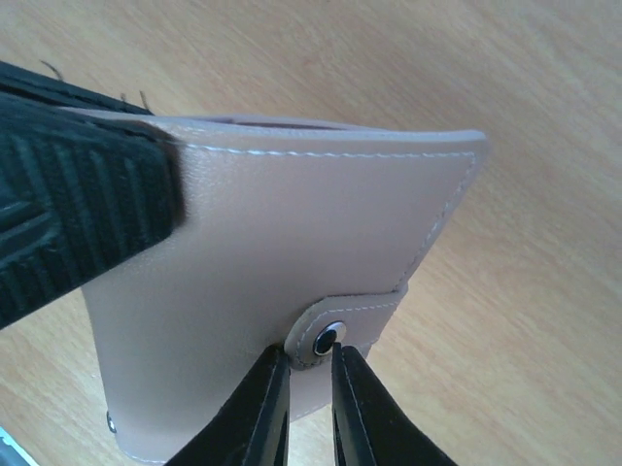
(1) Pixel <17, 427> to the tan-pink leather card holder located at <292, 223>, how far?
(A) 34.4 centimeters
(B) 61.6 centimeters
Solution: A
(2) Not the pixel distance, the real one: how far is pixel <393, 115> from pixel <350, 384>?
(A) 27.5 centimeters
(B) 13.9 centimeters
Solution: A
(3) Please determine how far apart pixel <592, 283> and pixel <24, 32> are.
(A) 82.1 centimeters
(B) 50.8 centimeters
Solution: B
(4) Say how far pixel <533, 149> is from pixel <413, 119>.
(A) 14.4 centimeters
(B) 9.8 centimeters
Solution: B
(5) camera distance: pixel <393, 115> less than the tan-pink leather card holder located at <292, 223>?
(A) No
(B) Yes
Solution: A
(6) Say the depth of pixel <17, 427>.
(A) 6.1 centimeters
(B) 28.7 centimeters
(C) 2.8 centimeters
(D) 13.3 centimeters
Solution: B
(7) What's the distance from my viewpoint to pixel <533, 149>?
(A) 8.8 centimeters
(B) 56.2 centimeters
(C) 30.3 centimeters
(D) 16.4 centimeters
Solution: C
